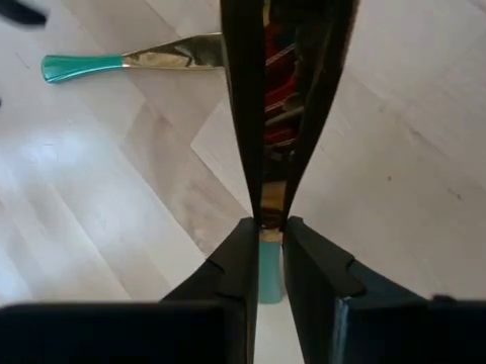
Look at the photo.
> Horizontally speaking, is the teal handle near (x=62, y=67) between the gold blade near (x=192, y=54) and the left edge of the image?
Yes
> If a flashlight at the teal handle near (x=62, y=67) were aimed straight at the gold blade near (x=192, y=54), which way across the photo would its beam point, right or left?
Right
